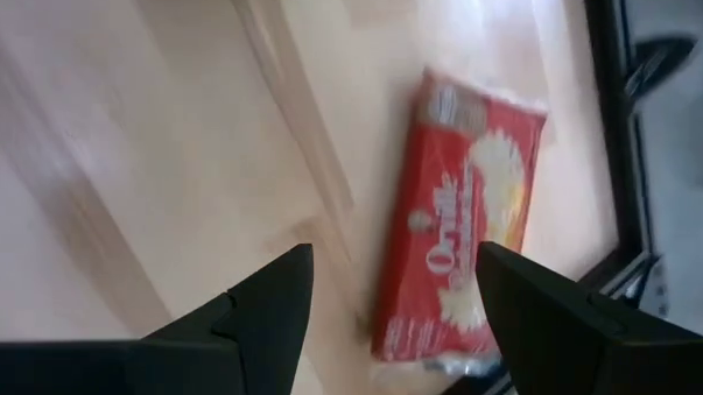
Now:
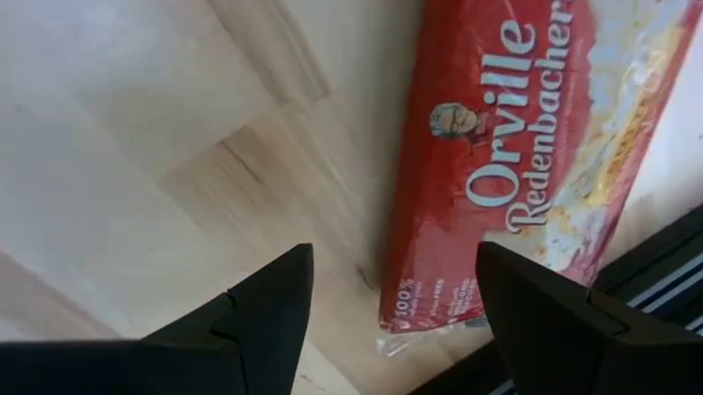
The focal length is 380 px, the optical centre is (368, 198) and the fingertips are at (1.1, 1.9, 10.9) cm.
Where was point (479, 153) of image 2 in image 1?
[433, 240]
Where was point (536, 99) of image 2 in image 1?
[460, 213]
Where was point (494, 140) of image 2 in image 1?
[440, 233]
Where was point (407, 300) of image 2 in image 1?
[392, 334]
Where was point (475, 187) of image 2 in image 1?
[431, 259]
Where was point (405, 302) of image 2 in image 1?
[391, 336]
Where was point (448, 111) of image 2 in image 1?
[417, 214]
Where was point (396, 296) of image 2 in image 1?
[385, 332]
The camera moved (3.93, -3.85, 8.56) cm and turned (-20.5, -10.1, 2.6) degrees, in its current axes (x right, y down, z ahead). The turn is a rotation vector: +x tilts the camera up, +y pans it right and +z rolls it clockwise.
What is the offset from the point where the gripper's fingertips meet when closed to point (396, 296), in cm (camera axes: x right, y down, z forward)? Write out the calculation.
In image 1: (385, 332)
Lens distortion: small
With the camera's turn undone = (385, 332) rotated by (20.5, 10.1, -2.6) degrees = (454, 190)
Shift in y = 190 - 296 = -106 px
Pixels from centre = 190 - 198 = -8 px
Depth = (focal length * move down - pixels from centre * move ahead) / shift = (380 * (-3.85) - (-8) * 8.56) / (-106) = (-1463 - (-68.48)) / (-106) = -1394.52 / (-106) = 13.2 cm
Right of the camera = (x - centre x) * depth / focal length = (396 - 368) * 13.2 / 380 = 1.0 cm
Down from the camera = (y - centre y) * depth / focal length = (296 - 198) * 13.2 / 380 = 3.4 cm
From the fingertips = (right, down, depth) - fingertips = (1.0, 3.4, 13.2) - (1.1, 1.9, 10.9) = (-0.1, 1.5, 2.3) cm
Would closing now pinch that exact spot? no
